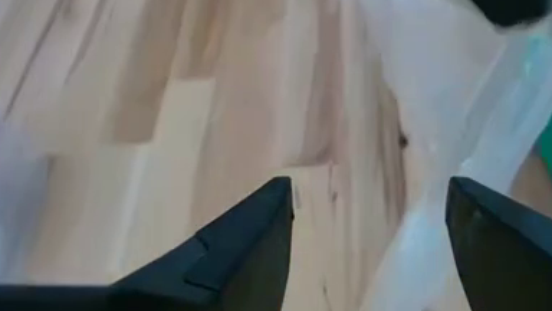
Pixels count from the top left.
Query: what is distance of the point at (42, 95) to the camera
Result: 38.0 cm
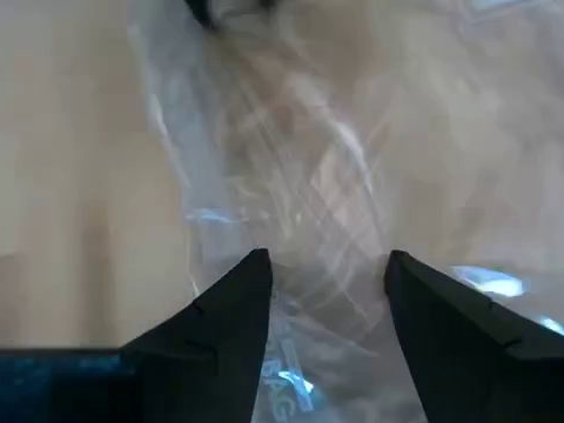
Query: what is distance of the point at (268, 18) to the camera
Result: 12.7 cm
